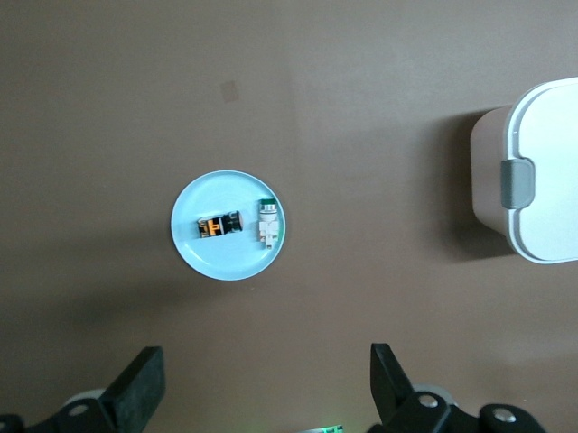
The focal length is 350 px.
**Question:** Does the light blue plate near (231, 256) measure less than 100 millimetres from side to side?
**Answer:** No.

